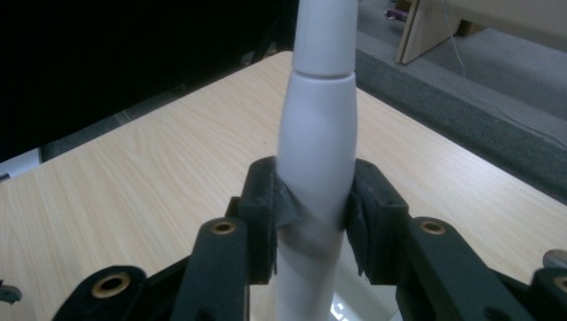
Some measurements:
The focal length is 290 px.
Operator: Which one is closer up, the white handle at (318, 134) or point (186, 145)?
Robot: The white handle at (318, 134), it seems.
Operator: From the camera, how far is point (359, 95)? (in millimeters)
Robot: I'd estimate 486 millimeters.
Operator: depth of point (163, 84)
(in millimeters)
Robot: Its depth is about 676 millimeters.
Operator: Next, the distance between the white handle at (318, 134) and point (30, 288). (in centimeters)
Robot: Estimated: 38.4 centimeters.
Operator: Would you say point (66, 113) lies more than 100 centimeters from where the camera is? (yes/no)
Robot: no
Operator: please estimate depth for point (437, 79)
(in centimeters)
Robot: Maybe 139.2 centimeters.
